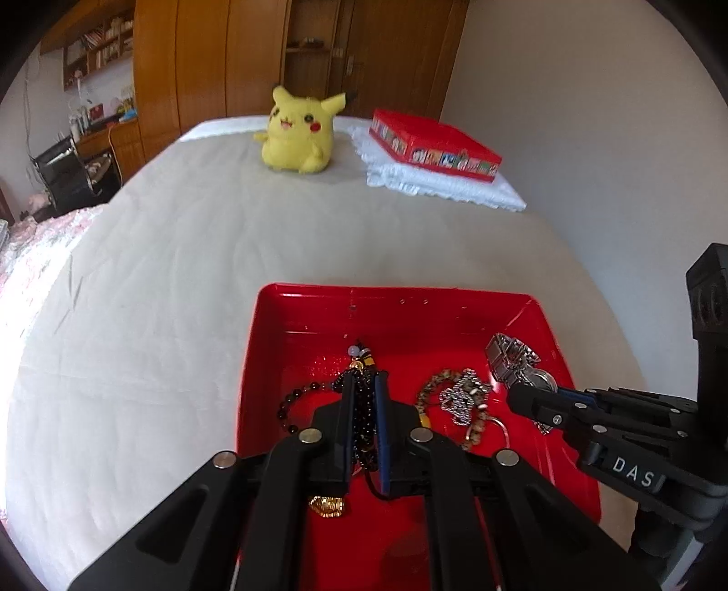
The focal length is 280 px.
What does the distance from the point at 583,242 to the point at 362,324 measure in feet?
3.798

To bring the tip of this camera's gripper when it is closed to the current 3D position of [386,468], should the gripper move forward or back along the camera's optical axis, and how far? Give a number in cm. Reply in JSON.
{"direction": "back", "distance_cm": 6.1}

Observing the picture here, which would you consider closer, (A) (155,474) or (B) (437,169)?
(A) (155,474)

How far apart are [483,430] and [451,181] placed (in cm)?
43.0

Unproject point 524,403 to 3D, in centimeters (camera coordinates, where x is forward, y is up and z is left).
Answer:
(13.3, -5.3, -9.1)

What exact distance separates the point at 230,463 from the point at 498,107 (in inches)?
77.27

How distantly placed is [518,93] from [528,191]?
2.049ft

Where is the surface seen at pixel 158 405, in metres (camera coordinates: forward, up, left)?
(0.183, -0.083, 0.179)

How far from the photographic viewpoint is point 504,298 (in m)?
0.236

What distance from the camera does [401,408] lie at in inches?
3.82

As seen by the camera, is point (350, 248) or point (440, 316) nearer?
point (440, 316)

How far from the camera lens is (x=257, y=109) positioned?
1385 millimetres

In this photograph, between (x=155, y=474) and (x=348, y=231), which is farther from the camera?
(x=348, y=231)

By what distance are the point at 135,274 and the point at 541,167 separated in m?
1.554

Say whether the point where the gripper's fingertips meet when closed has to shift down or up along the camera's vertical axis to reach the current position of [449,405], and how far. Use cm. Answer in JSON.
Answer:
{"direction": "down", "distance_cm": 4.8}

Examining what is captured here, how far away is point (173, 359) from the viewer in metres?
0.211

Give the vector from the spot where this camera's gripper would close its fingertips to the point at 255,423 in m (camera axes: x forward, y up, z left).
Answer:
(0.028, -0.037, 0.069)

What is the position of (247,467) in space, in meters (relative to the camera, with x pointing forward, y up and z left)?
(0.067, -0.046, 0.034)

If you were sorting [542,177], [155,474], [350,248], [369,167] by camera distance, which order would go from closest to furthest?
[155,474]
[350,248]
[369,167]
[542,177]

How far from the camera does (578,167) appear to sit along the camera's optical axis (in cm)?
82.7

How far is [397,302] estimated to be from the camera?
0.230 m

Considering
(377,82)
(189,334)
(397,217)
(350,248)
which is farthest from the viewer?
(377,82)

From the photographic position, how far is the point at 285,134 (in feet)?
1.217

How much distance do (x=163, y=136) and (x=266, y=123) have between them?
4.905ft

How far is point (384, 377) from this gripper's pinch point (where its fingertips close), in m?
0.019

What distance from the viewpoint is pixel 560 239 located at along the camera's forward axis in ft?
1.597

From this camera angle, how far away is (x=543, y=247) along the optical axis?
0.441 metres
